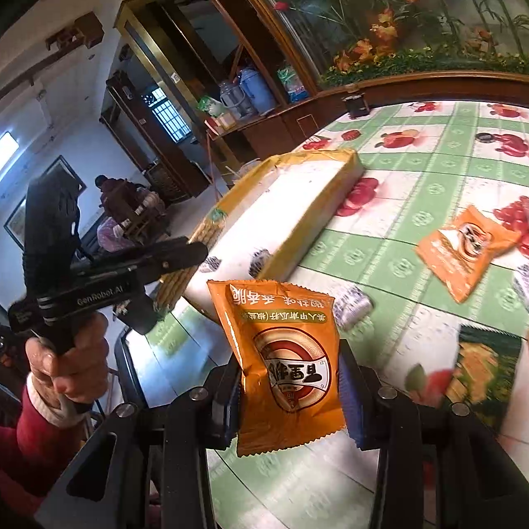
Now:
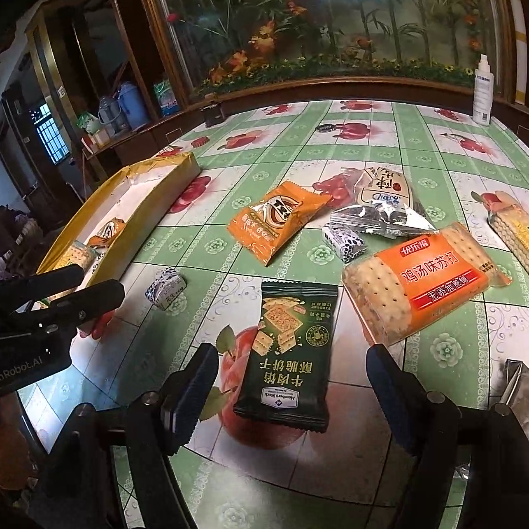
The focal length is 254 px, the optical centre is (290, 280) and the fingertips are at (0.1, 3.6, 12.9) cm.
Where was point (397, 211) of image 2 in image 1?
out of view
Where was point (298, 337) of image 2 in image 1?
[488, 390]
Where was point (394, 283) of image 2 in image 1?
out of view
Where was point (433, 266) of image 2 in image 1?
out of view
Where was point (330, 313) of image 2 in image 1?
[514, 367]
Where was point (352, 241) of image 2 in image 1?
out of view
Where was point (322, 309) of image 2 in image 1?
[510, 363]
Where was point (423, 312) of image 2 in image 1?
out of view
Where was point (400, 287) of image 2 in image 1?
out of view
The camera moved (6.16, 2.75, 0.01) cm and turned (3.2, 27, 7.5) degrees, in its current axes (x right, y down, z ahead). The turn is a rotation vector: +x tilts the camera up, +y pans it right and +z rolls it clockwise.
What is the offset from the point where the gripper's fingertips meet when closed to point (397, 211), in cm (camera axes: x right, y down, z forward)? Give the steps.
In image 1: out of view, so can't triangulate
Depth ~ 16.6 cm
Right of the camera ~ 7.6 cm
Down from the camera ~ -4.9 cm
From the fingertips = (right, down, depth) - fingertips = (7.6, -4.9, 16.6) - (0.1, 3.6, 12.9) = (7.5, -8.5, 3.7) cm
If I closed now, would that point be between the fingertips? no
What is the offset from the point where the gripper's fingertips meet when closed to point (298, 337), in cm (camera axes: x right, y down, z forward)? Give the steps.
In image 1: (488, 390)
Lens distortion: too large to triangulate
Depth ~ 14.8 cm
Right of the camera = (x - centre x) * depth / focal length = (298 - 290) * 14.8 / 254 = 0.5 cm
Down from the camera = (y - centre y) * depth / focal length = (337 - 280) * 14.8 / 254 = 3.3 cm
From the fingertips = (right, down, depth) - fingertips = (0.5, 3.3, 14.8) - (0.1, 3.6, 12.9) = (0.4, -0.3, 1.9) cm
If I closed now, would that point be between the fingertips? no
